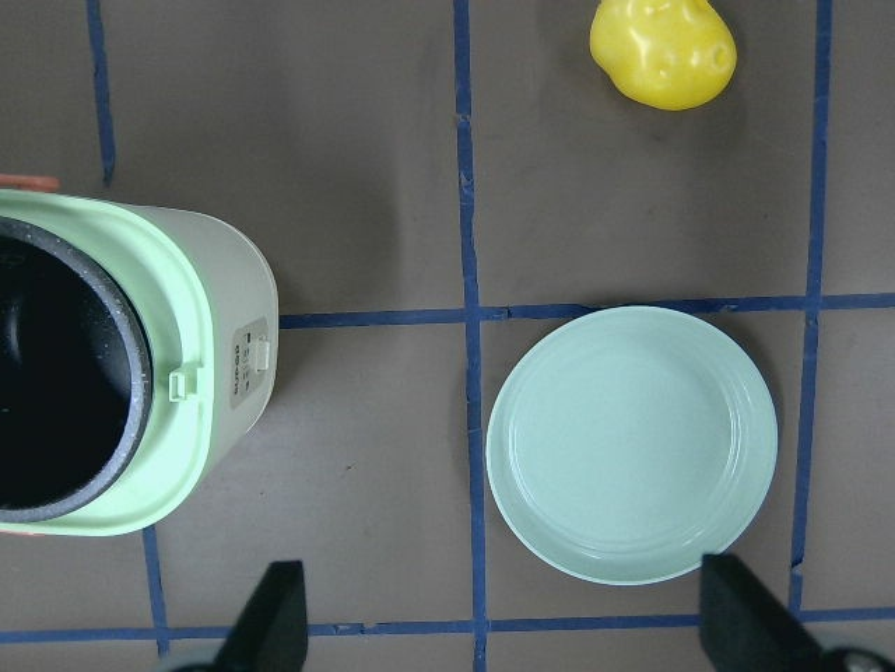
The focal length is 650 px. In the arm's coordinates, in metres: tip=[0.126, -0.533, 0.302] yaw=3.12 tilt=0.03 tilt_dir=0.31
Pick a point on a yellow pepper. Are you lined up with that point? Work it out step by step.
Yellow pepper: at (666, 52)
Going straight down, the gripper lands at: (479, 374)
Error right in the picture ~ 0.112 m
Error up in the picture ~ 0.201 m
Picture right, in the arm's axes = (cos(yaw), sin(yaw)) = (cos(3.12), sin(3.12)) = (-1.000, 0.022)
Picture up, in the arm's axes = (-sin(yaw), cos(yaw)) = (-0.022, -1.000)
Move = error right * picture right + error up * picture up = 0.112 * (-1.000, 0.022) + 0.201 * (-0.022, -1.000) = (-0.116, -0.199) m
New position = tip + move = (0.126, -0.533) + (-0.116, -0.199) = (0.010, -0.732) m
Distance to move = sqrt((-0.116)**2 + (-0.199)**2) = 0.230 m
Lined up (within 0.02 m)? 0.230 >= 0.02, so no
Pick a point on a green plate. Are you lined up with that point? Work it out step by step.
Green plate: at (632, 451)
Going straight down, the gripper lands at: (479, 374)
Error right in the picture ~ 0.110 m
Error up in the picture ~ -0.057 m
Picture right, in the arm's axes = (cos(yaw), sin(yaw)) = (cos(3.12), sin(3.12)) = (-1.000, 0.022)
Picture up, in the arm's axes = (-sin(yaw), cos(yaw)) = (-0.022, -1.000)
Move = error right * picture right + error up * picture up = 0.110 * (-1.000, 0.022) + (-0.057) * (-0.022, -1.000) = (-0.109, 0.059) m
New position = tip + move = (0.126, -0.533) + (-0.109, 0.059) = (0.017, -0.474) m
Distance to move = sqrt((-0.109)**2 + 0.059**2) = 0.124 m
Lined up (within 0.02 m)? 0.124 >= 0.02, so no
